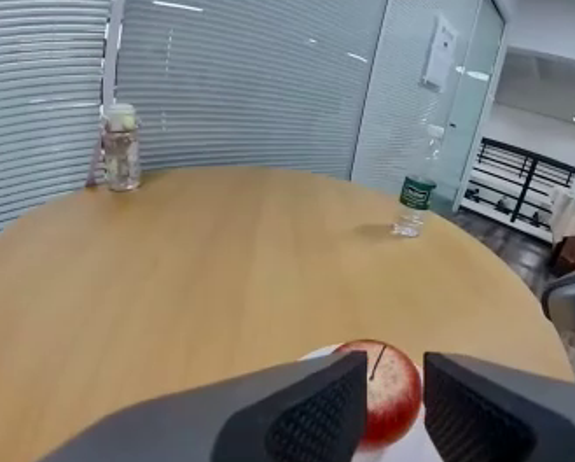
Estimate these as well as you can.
1. Which of the spot at (500,293) and the spot at (568,133) is at the front, depth-wise?
The spot at (500,293)
2. What is the distance between the spot at (568,133) and the spot at (568,308), measured point to point?
~553.4 cm
3. Please compare the spot at (381,109) and the spot at (331,342) and say which is nearer to the camera.
The spot at (331,342)
4. Please tell me the depth of the spot at (568,308) as seen from the camera.
~7.3 cm
